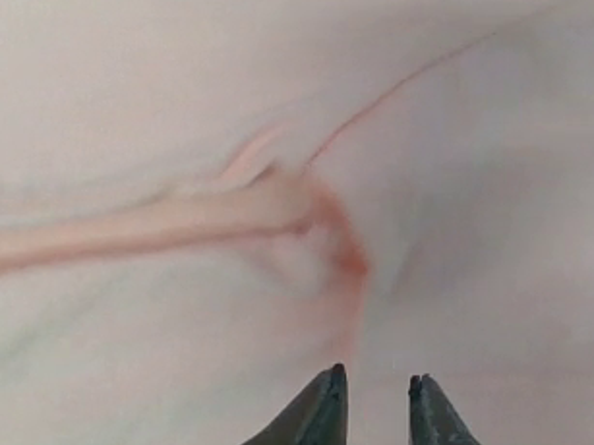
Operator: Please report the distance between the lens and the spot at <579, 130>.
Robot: 22.2 cm.
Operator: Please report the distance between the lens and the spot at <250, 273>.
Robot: 21.6 cm.
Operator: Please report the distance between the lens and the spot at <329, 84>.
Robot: 20.8 cm.
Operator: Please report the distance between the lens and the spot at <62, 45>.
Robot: 19.6 cm.
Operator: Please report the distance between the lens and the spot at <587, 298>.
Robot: 23.3 cm.
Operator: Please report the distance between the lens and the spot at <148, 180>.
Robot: 20.3 cm.
